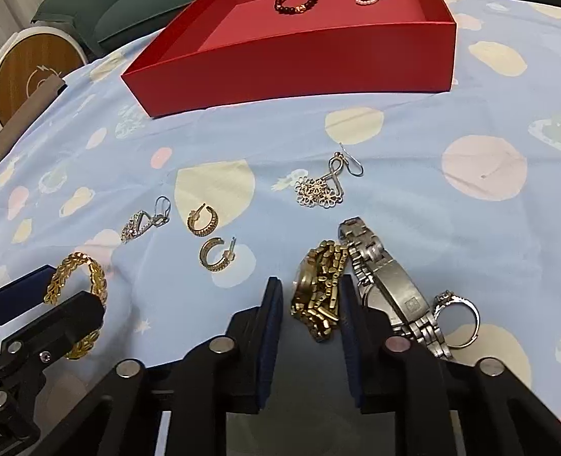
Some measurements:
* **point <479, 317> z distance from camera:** 0.101 metres.
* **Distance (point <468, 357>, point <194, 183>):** 0.171 metres.
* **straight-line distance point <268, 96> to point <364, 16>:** 0.145 metres.
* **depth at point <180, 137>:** 0.218 metres.
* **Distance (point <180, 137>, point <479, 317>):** 0.217 metres.
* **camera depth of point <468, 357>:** 0.097 metres.
